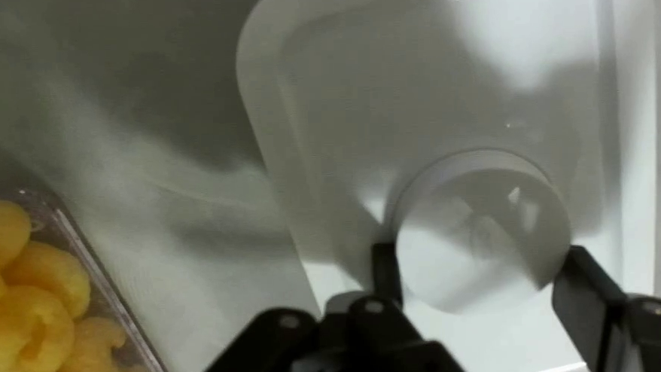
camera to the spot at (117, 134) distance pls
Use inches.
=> approx. 7.7in
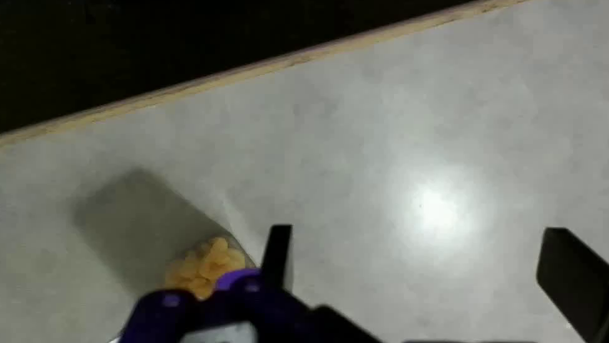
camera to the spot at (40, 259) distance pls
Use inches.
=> approx. 21.4in
